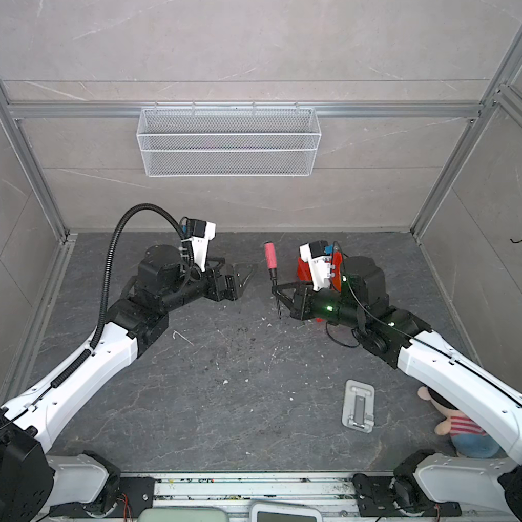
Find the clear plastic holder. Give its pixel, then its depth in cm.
(358, 411), 84.8 cm
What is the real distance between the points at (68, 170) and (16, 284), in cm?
35.3
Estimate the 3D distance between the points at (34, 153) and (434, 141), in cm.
111.2
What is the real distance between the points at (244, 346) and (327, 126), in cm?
61.7
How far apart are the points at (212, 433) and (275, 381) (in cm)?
19.4
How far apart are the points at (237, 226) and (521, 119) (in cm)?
78.0
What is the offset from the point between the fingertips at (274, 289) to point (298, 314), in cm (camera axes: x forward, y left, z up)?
-9.5, -3.1, -3.9
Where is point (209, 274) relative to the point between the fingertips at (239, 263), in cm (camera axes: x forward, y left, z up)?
-8.9, 5.8, -1.9
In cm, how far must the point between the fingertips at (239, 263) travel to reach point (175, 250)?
18.4
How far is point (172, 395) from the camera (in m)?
0.886
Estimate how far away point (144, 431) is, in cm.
83.5
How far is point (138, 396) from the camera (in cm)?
88.5
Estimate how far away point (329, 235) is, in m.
1.236
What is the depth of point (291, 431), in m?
0.834
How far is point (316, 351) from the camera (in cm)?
96.6
